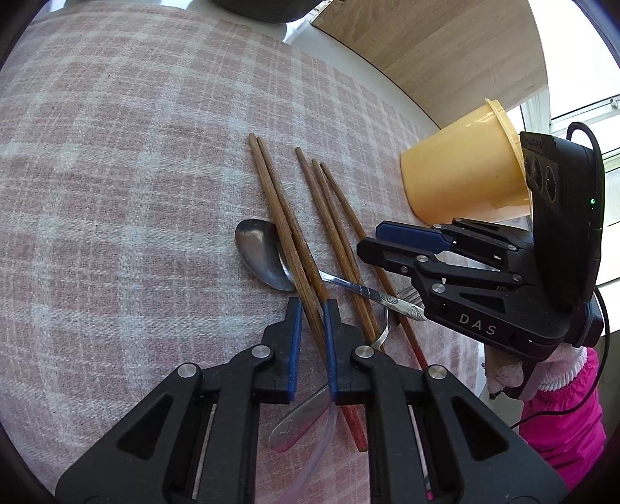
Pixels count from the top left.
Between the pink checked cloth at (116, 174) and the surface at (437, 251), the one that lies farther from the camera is the surface at (437, 251).
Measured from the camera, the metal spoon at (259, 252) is 11.6 centimeters away.
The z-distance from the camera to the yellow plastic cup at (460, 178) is 19.1 centimeters.
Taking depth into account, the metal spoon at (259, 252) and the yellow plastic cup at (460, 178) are 19.6 centimeters apart.
